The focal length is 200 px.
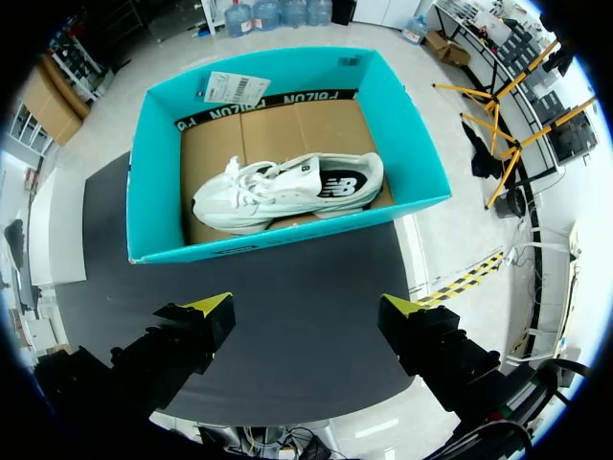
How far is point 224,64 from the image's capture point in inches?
8.79

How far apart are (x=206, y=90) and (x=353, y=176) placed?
30.1 cm

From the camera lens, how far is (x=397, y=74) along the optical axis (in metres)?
1.36

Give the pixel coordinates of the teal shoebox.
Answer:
(288,225)

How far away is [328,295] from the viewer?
0.33 m

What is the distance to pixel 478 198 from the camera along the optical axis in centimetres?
123.6

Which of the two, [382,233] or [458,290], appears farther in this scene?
[458,290]

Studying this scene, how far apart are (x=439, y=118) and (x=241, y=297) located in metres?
1.93

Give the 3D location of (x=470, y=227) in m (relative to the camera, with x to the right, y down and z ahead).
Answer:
(1.257, 0.012, 1.196)

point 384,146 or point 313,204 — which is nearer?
point 313,204

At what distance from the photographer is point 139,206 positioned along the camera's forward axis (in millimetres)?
199

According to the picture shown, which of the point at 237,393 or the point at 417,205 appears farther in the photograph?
the point at 237,393

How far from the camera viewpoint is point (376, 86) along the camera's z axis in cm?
28.5

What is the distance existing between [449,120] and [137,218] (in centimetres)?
211.4

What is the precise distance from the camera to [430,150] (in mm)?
220

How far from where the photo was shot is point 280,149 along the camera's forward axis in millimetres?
358

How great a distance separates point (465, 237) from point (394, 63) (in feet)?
5.67

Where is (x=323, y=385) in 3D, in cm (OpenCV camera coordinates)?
(3.0, 31.1, 30.4)
